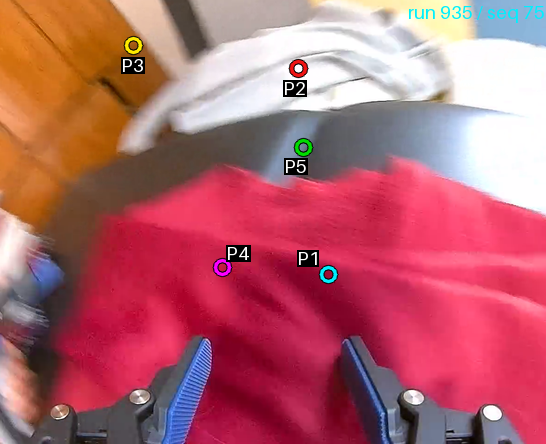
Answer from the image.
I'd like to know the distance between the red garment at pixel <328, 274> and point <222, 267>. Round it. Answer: approx. 7 cm
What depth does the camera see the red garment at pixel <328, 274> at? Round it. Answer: approx. 14 cm
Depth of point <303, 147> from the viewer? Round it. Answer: approx. 29 cm
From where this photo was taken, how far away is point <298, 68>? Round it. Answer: approx. 52 cm
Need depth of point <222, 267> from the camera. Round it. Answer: approx. 18 cm
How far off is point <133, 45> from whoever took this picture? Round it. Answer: approx. 106 cm
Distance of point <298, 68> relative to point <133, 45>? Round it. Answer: approx. 104 cm
